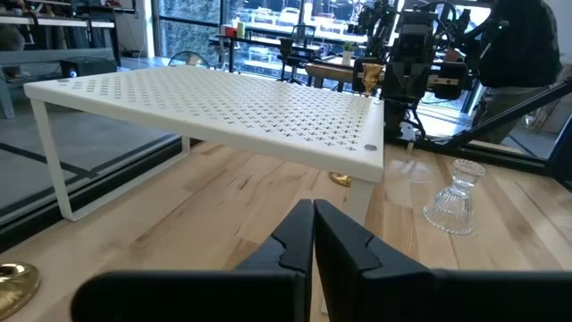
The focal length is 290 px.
Where would you grab the gold holder at pixel (19, 273), its left or right side, to pull it out toward the nearest side edge of the image? Left.
If the photo were rotated 360 degrees, which side would the gold holder at pixel (19, 273) end up on, left or right? Left.
